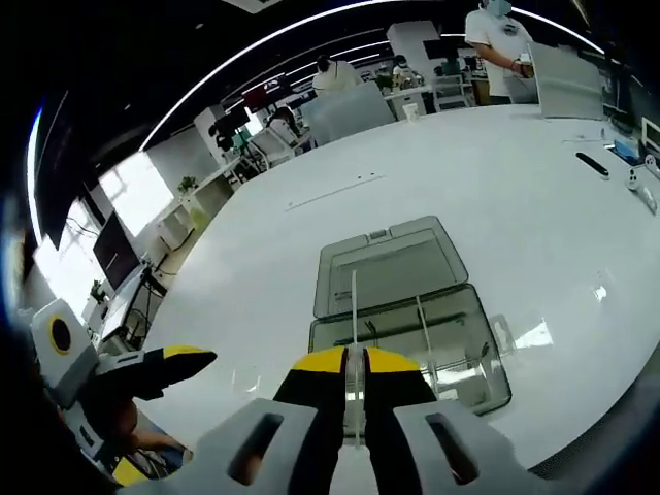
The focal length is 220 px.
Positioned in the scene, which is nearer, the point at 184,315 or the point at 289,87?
the point at 184,315

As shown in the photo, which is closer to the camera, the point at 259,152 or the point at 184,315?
the point at 184,315

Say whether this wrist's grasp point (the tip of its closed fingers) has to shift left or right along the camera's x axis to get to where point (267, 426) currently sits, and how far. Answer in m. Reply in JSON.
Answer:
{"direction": "left", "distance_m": 0.035}

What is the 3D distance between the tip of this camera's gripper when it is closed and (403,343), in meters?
0.098

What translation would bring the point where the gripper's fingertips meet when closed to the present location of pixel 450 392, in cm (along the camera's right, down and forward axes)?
(8.1, 7.1, 2.2)

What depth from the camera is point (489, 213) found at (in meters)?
0.285

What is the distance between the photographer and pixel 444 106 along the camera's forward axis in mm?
2136

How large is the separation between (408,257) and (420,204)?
0.146m

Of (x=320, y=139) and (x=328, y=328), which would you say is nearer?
(x=328, y=328)

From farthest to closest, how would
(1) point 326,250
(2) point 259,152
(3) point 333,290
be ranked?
(2) point 259,152 → (1) point 326,250 → (3) point 333,290

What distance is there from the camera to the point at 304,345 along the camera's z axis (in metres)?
0.247

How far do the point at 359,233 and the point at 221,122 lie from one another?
13.329 ft

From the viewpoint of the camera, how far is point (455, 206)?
12.85 inches

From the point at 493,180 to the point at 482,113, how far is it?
2.255ft

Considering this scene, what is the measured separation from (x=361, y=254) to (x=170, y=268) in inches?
158.73

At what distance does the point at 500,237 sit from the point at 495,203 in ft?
0.273

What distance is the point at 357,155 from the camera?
69.1cm

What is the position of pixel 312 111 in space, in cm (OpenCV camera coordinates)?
(-18.4, -74.5, 97.5)

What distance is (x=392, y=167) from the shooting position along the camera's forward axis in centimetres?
51.7

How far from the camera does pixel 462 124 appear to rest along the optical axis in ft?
2.081

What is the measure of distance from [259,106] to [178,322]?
9.303ft

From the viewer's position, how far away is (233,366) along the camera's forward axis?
25.3 cm

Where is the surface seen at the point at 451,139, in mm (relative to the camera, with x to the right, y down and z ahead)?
(314, -342, 545)

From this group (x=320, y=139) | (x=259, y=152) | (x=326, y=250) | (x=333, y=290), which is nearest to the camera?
(x=333, y=290)

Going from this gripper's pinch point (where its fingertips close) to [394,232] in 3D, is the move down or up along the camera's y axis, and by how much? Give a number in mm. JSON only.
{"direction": "up", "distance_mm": 81}

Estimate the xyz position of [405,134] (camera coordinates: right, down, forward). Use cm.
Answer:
(21.7, -43.9, 71.0)

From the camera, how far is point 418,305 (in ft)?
0.635
